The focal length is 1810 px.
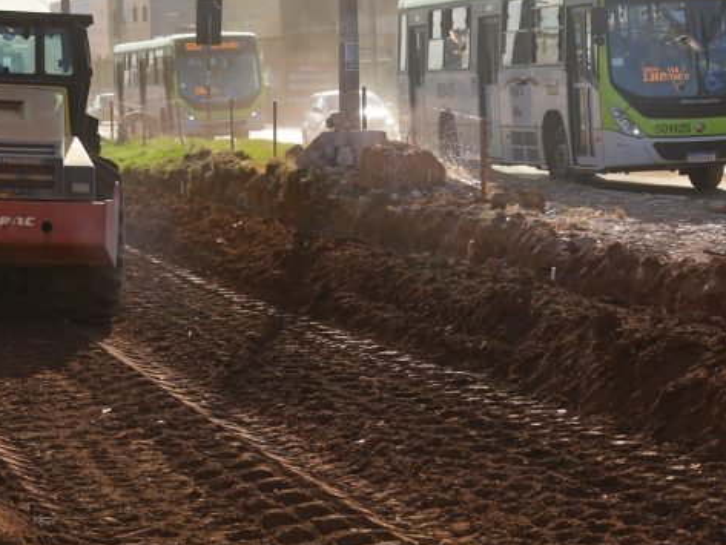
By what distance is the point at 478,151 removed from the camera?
95.0ft

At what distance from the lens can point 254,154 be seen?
32523 millimetres

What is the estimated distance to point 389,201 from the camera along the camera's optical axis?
21142 millimetres

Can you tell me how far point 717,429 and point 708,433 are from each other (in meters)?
0.06

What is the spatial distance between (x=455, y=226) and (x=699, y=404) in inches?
342

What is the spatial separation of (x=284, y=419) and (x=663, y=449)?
93.3 inches

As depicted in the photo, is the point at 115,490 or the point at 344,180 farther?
the point at 344,180

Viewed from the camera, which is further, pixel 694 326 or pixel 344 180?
pixel 344 180

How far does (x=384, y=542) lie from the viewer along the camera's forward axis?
790 centimetres

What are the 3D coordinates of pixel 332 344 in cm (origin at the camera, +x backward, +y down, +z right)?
(-1371, 55, -23)

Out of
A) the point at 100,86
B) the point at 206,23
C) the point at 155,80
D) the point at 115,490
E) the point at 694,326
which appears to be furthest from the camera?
the point at 100,86

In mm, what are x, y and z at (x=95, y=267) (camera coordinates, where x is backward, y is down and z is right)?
(-15128, -36, -2205)

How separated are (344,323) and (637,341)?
3836mm

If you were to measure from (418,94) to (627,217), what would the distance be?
14.1m

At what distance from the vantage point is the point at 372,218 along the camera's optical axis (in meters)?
20.5

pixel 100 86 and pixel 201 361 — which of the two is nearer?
pixel 201 361

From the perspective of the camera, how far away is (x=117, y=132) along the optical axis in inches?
1897

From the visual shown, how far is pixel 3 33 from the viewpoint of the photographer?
51.7 feet

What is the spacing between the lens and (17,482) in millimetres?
9506

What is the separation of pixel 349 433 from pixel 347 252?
7514mm

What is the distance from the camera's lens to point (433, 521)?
27.3 feet

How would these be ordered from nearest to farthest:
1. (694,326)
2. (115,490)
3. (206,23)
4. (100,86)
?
(115,490), (694,326), (206,23), (100,86)

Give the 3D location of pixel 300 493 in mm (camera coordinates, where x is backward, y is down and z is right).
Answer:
(-8914, 1086, -308)
